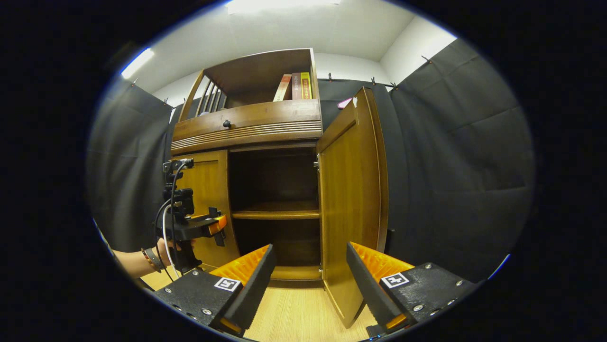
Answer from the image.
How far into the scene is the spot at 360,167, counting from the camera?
16.3 cm.
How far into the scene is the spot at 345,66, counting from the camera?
133.4 cm.
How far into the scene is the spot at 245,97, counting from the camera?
83.3 cm.
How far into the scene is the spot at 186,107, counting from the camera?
46.7 cm.
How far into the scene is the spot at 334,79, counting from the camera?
97.7 cm.
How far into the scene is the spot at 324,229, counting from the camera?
37.2 cm.
